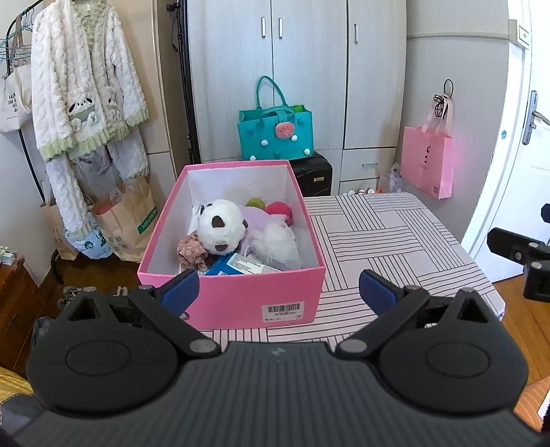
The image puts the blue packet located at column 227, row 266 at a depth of 36 cm.
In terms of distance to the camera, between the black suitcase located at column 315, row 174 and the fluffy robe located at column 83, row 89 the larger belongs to the black suitcase.
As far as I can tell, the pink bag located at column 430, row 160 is 94 cm from the camera.
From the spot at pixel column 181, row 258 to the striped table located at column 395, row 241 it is 38 cm.
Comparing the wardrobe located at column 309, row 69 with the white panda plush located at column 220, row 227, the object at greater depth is the wardrobe.
